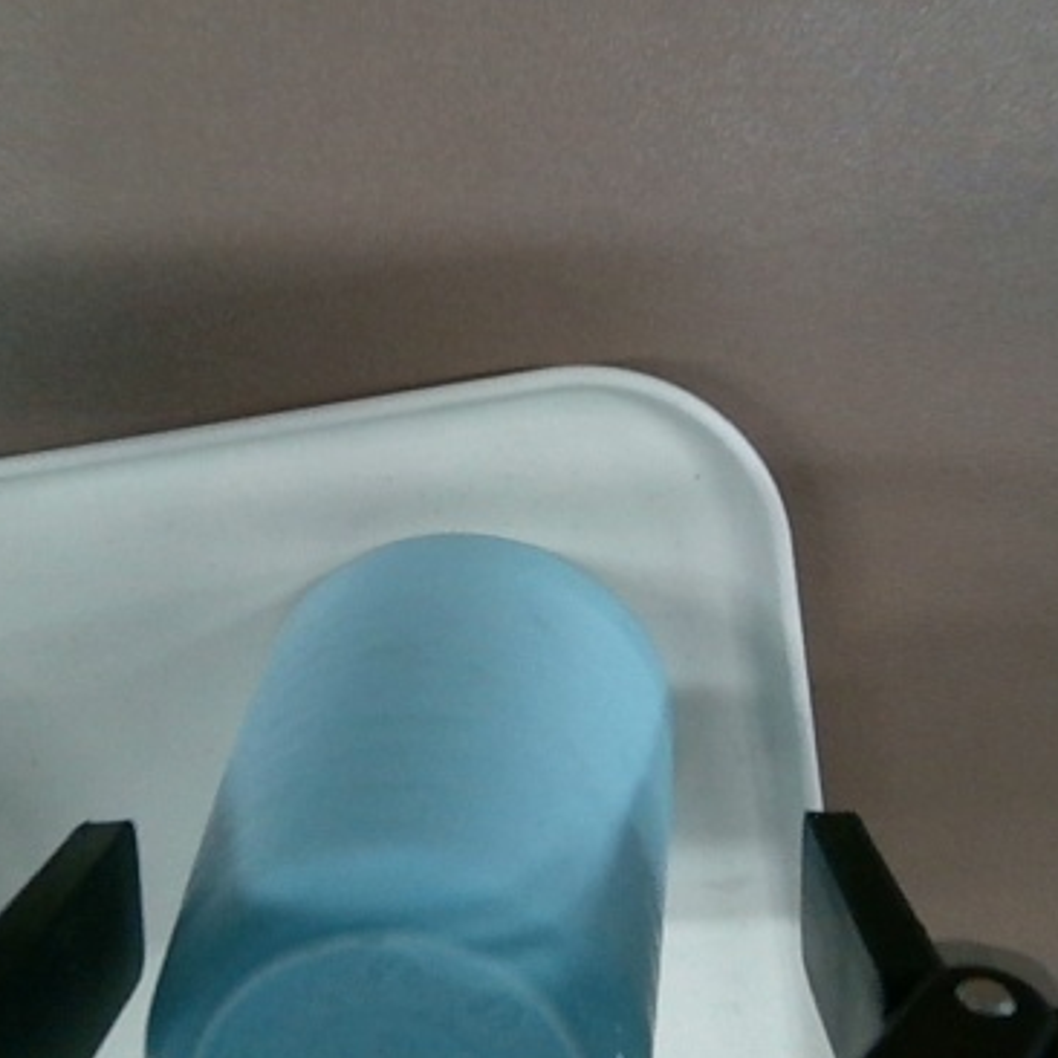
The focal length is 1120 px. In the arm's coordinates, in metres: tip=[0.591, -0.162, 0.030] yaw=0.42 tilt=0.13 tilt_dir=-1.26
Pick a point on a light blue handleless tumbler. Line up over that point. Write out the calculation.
Light blue handleless tumbler: pixel (417, 914)
Where the gripper would land: (493, 707)
Offset right in the picture ~ -0.001 m
Offset up in the picture ~ 0.021 m (measured parallel to the ground, though from here the point appears below the landing spot)
Picture right, in the arm's axes = (cos(yaw), sin(yaw)) = (cos(0.42), sin(0.42)) = (0.913, 0.408)
Picture up, in the arm's axes = (-sin(yaw), cos(yaw)) = (-0.408, 0.913)
Move = offset right * picture right + offset up * picture up = -0.001 * (0.913, 0.408) + 0.021 * (-0.408, 0.913) = (-0.009, 0.019) m
Target = tip + move = (0.591, -0.162) + (-0.009, 0.019) = (0.582, -0.143) m
Length of the move = sqrt((-0.009)**2 + 0.019**2) = 0.021 m
Lined up before the move (within 0.02 m)? 0.021 >= 0.02, so no
